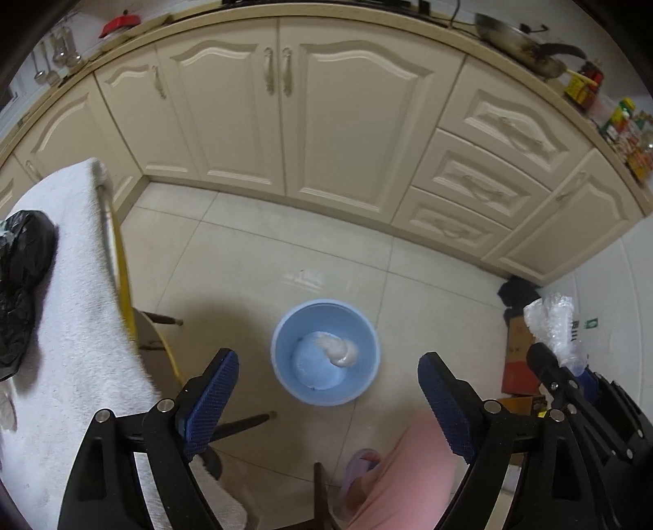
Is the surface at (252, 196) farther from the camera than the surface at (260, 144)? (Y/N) Y
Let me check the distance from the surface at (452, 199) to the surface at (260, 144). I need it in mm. approx. 608mm
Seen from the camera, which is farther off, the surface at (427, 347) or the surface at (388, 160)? the surface at (427, 347)
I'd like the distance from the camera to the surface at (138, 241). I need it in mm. approx. 865mm
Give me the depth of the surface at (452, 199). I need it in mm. approx. 673mm
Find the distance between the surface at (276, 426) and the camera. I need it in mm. approx. 687mm
